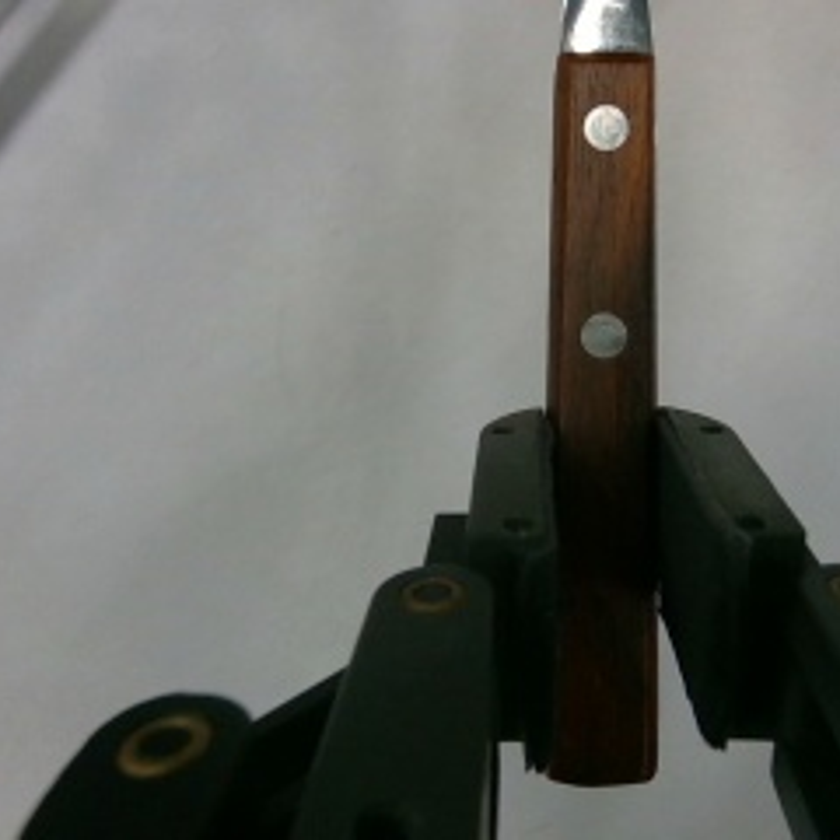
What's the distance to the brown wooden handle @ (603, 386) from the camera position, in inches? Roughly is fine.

About 3 in.

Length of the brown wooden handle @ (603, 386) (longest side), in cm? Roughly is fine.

About 8 cm.

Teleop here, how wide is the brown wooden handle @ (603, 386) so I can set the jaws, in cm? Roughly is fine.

roughly 1 cm

